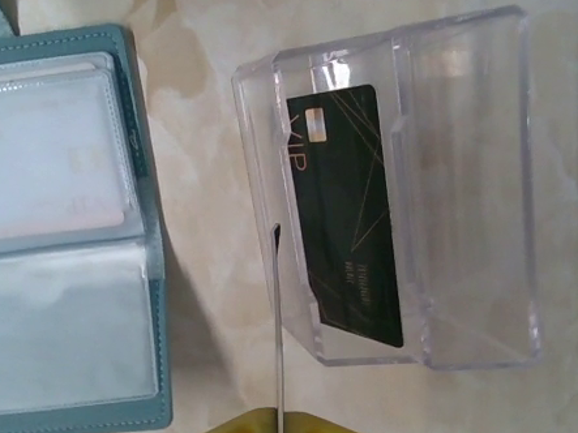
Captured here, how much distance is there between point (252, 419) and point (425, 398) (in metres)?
0.164

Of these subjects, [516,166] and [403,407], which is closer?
[516,166]

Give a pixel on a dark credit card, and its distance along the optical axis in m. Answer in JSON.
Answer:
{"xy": [346, 214], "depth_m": 0.166}

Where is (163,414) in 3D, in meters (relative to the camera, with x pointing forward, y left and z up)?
(0.189, 0.047, -0.075)

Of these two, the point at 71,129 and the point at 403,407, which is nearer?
the point at 71,129

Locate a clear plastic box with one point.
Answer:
[463,187]

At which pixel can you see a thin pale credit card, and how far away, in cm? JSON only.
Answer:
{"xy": [278, 318], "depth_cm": 21.4}

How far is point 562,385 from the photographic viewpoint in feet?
0.733

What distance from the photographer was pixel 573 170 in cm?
20.4

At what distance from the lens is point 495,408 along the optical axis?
0.742 feet

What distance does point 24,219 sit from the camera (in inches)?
7.78

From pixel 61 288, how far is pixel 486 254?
0.570 ft

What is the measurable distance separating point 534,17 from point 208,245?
152 millimetres

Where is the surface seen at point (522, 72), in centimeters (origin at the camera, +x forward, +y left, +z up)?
(19.7, -8.8, 5.4)

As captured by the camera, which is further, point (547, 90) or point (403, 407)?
point (403, 407)

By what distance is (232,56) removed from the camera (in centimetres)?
19.7

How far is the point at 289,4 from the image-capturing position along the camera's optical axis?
0.633 ft

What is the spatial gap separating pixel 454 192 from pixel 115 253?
0.451ft

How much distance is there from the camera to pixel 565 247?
0.691 feet

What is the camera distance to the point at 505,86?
0.649 feet
